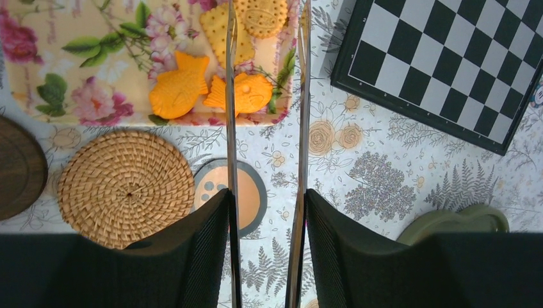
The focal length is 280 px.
[request] Tell me the sideways distance I'd have to cover to line up with the orange-faced coaster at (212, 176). (Unit: millimetres)
[reply] left 57
[request] Tell me the sideways distance I'd have to cover to line up with the floral tray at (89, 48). (Unit: millimetres)
[reply] left 138
[request] Tell me the sideways distance I'd have to cover to line up with the black-and-white chessboard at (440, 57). (Unit: millimetres)
[reply] right 191
[request] After going 30 millimeters forward, am I still short of the orange-faced coaster? Answer yes or no.
[reply] Yes.
